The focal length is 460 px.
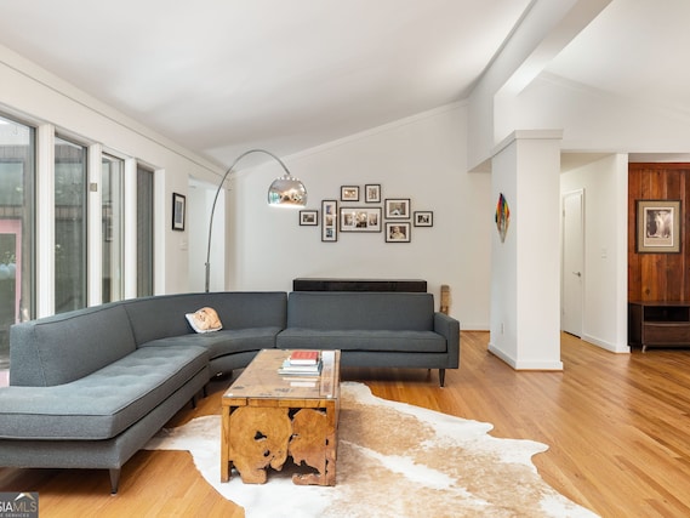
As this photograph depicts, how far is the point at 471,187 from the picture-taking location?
7.30m

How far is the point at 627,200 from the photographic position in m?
5.87

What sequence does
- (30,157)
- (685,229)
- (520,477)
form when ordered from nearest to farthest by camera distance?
(520,477) < (30,157) < (685,229)

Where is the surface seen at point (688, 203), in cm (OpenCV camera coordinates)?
(464, -75, 616)

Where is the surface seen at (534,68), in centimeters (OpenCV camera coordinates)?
(199, -201, 483)

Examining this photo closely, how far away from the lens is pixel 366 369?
15.7 ft

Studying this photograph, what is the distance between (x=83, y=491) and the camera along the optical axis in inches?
89.0

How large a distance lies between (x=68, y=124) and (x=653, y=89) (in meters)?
6.09

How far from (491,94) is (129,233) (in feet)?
15.1

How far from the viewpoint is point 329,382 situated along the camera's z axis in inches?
105

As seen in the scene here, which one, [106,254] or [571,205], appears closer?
[106,254]

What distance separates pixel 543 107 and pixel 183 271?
5031 millimetres

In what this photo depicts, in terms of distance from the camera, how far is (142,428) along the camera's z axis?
2.39 metres

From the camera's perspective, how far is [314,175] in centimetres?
741

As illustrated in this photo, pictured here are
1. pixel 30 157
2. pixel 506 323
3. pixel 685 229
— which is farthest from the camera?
pixel 685 229

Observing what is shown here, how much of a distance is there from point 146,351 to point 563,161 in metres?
5.59

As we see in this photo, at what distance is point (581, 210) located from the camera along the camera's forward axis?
6.55 meters

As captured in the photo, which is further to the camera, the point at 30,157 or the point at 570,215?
the point at 570,215

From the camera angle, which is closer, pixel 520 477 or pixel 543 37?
pixel 520 477

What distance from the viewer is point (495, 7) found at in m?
4.25

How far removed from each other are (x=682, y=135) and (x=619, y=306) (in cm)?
226

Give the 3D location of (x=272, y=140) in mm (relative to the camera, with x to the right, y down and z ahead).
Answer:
(-999, -1634, 6330)

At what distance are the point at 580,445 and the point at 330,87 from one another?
410cm
